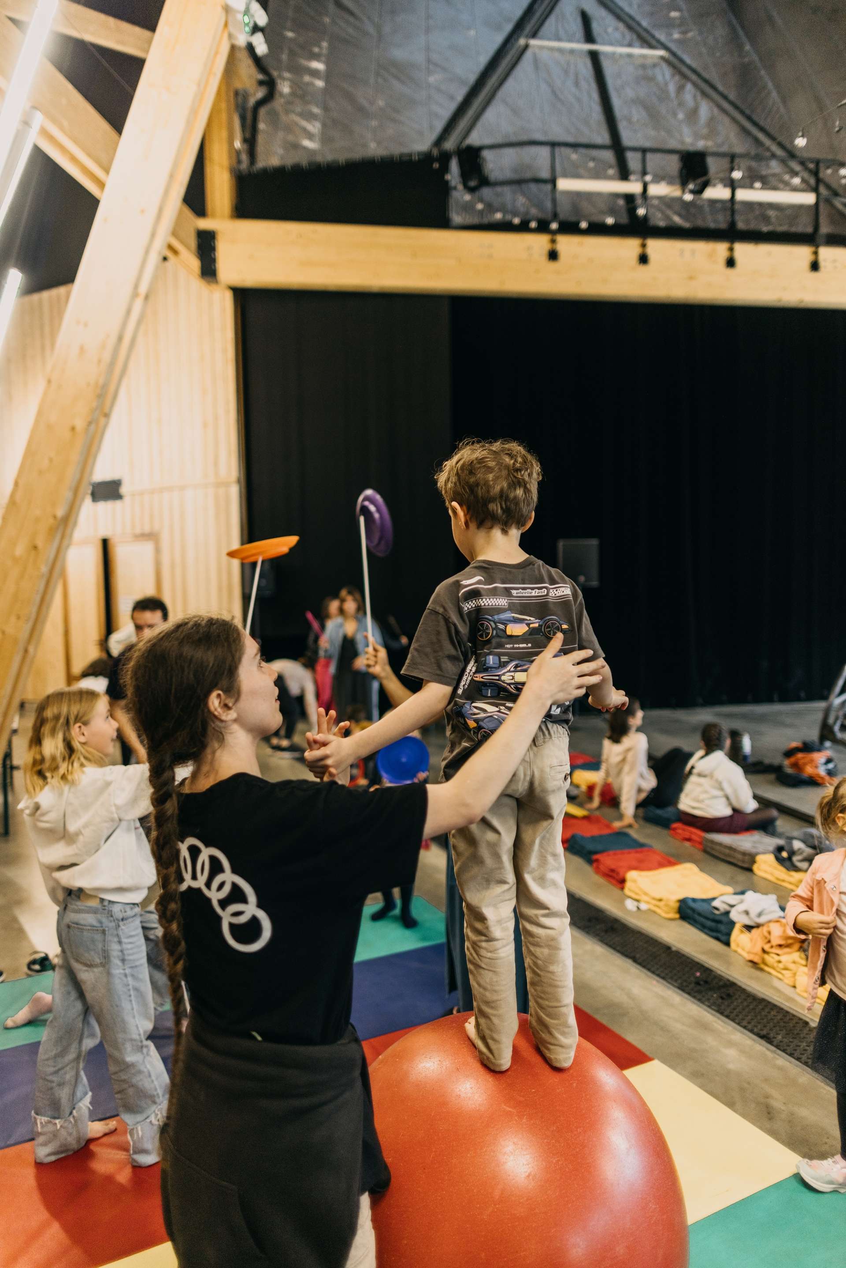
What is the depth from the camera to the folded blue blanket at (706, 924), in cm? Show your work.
Edge pixels: (681, 899), (733, 929)
Physical size across the line of sight ≈ 35.2 cm
Size in pixels = √((733 − 681)² + (929 − 899)²) = 60 px
Focal length ≈ 830 px
Depth = focal length × physical size ÷ size in pixels = 830 × 35.2 ÷ 60 = 486.9 cm
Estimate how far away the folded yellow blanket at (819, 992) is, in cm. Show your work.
Edge pixels: (795, 977), (828, 994)
Physical size across the line of sight ≈ 18.5 cm
Size in pixels = √((828 − 795)² + (994 − 977)²) = 37 px
Depth = focal length × physical size ÷ size in pixels = 830 × 18.5 ÷ 37 = 415.0 cm
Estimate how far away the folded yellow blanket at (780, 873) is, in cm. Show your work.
Edge pixels: (754, 860), (802, 881)
Physical size across the line of sight ≈ 34.7 cm
Size in pixels = √((802 − 754)² + (881 − 860)²) = 52 px
Depth = focal length × physical size ÷ size in pixels = 830 × 34.7 ÷ 52 = 553.9 cm
